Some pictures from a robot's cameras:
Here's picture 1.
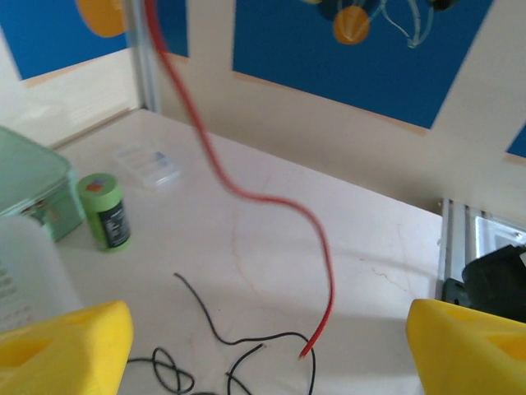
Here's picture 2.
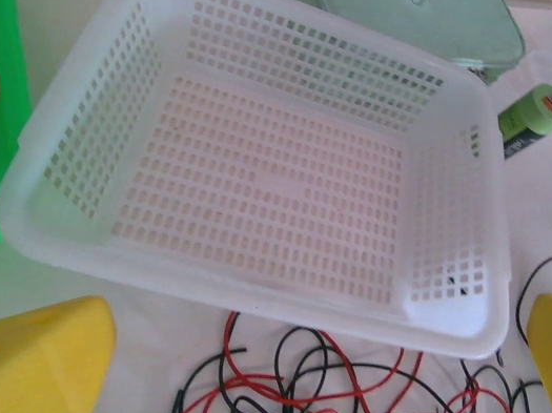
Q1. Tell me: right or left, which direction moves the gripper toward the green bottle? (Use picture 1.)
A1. left

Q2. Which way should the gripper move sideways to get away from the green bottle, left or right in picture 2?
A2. left

